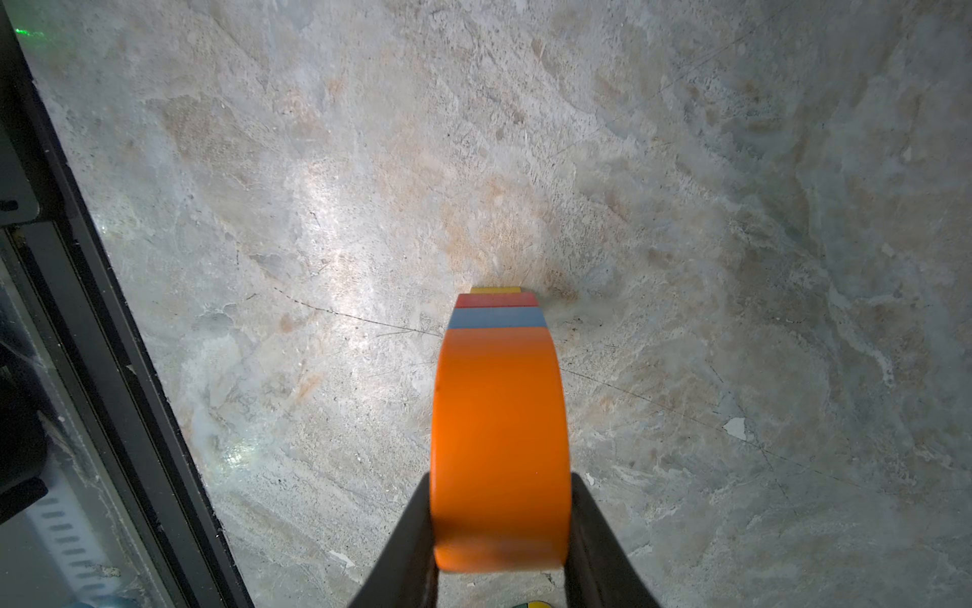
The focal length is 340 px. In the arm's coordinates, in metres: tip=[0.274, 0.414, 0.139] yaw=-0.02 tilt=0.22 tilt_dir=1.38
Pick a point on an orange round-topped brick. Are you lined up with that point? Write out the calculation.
Orange round-topped brick: at (499, 432)
Going straight down, the gripper lands at: (496, 494)
Gap right in the picture ≈ 0.000 m
Gap up in the picture ≈ 0.026 m
Picture right, in the arm's axes = (cos(yaw), sin(yaw)) = (cos(-0.02), sin(-0.02)) = (1.000, -0.020)
Picture up, in the arm's axes = (-sin(yaw), cos(yaw)) = (0.020, 1.000)
Move = gap right * picture right + gap up * picture up = 0.000 * (1.000, -0.020) + 0.026 * (0.020, 1.000) = (0.001, 0.026) m
Goal = tip + move = (0.274, 0.414) + (0.001, 0.026) = (0.275, 0.440) m
Distance to move = sqrt(0.001^2 + 0.026^2) = 0.026 m
Lined up (within 0.02 m)? 0.026 >= 0.02, so no
